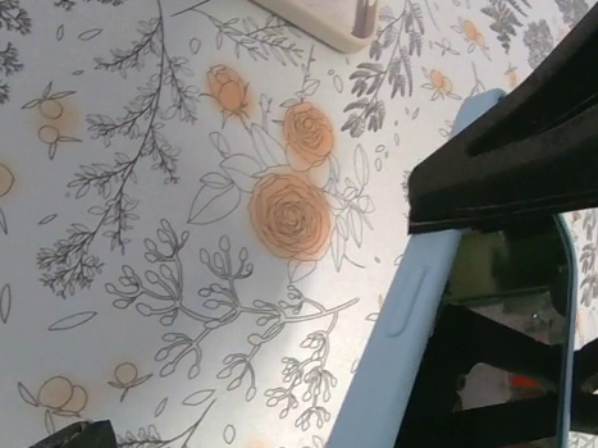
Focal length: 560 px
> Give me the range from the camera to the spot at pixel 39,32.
19.6 centimetres.
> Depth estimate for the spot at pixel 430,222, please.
11.3 centimetres.
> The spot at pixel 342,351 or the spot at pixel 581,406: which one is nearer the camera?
The spot at pixel 581,406.
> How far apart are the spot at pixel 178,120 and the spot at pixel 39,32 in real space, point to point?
5.1 centimetres.
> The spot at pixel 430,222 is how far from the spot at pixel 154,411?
11.9 centimetres.
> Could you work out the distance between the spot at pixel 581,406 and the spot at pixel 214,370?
12.1 centimetres.
